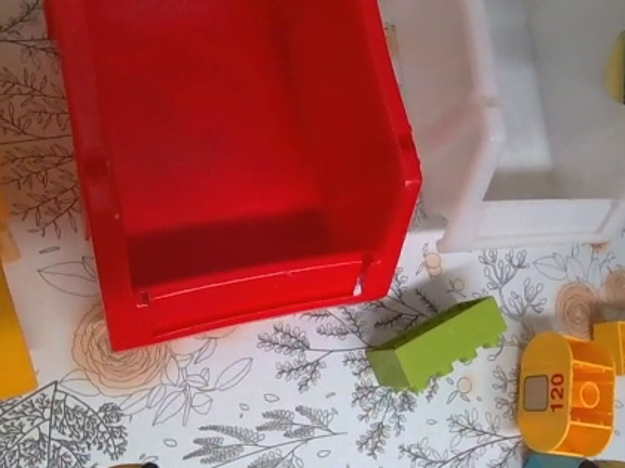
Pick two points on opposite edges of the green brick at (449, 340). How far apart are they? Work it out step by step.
Actual span ≈ 7.0 cm
Edge pixels: (377, 379), (500, 313)
Span in the image = √((500 - 377)² + (379 - 313)²) = 140 px
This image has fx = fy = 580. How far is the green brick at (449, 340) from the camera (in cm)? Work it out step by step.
Depth = focal length · actual span / span in the image = 580 · 7.0 / 140 = 29.0 cm
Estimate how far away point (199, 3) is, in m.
0.28
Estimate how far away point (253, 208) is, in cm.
27.5
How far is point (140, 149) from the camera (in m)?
0.26
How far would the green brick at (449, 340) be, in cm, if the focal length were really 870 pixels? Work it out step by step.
Depth = focal length · actual span / span in the image = 870 · 7.0 / 140 = 43.5 cm
